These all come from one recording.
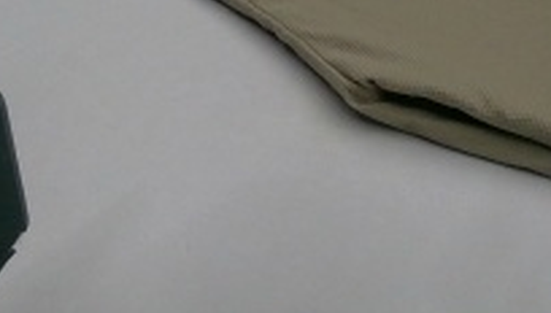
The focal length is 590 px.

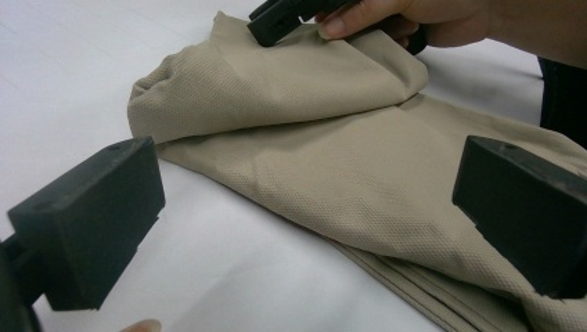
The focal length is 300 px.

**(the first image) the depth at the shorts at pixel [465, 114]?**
179 millimeters

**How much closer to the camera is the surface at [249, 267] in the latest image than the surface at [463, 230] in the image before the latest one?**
28 millimeters

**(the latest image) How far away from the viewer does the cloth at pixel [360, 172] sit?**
157 millimeters

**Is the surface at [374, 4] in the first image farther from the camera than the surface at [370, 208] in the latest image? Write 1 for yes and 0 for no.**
1

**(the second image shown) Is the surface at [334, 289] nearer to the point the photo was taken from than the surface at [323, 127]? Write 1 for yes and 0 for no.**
1

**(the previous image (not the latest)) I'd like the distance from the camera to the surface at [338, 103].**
187 millimeters

